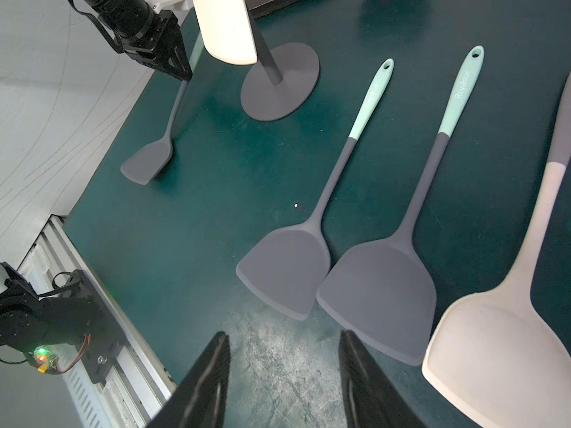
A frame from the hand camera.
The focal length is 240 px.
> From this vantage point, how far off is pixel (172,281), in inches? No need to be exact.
Its depth is about 14 in.
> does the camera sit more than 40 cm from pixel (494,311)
Nope
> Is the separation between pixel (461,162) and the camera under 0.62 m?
Yep
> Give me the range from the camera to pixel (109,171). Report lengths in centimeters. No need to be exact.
Roughly 52 cm.
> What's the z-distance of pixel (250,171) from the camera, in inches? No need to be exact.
Roughly 14 in from the viewpoint.
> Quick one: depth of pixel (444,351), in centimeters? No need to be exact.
19 cm or so.
